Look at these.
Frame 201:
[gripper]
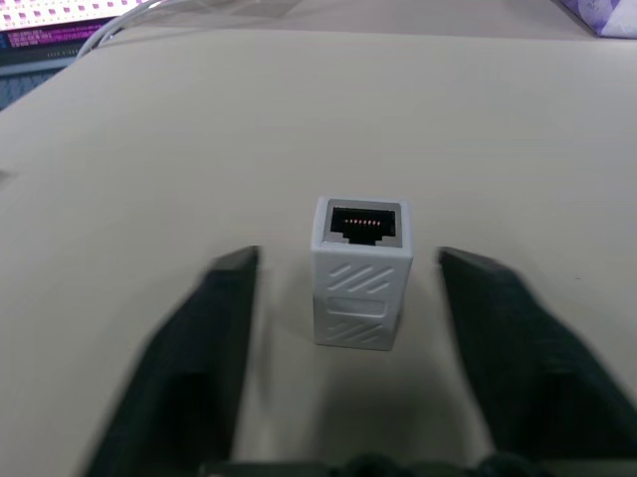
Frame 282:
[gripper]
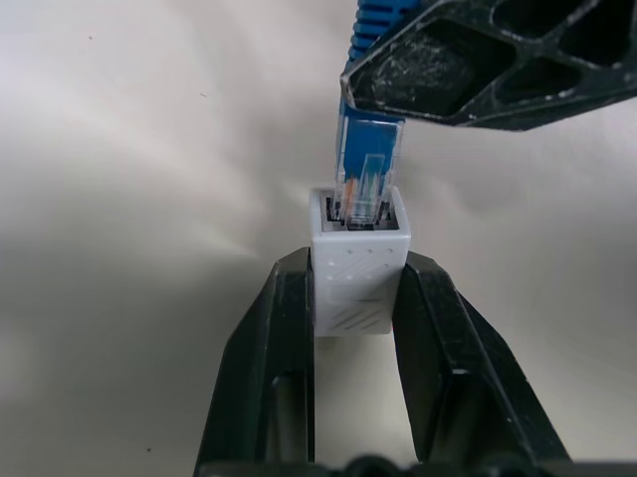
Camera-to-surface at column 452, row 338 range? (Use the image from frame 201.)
About 10.5 centimetres from the camera.
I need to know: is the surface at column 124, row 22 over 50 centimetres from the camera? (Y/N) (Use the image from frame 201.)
N
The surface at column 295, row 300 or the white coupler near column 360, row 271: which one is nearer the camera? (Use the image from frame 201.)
The white coupler near column 360, row 271 is closer to the camera.
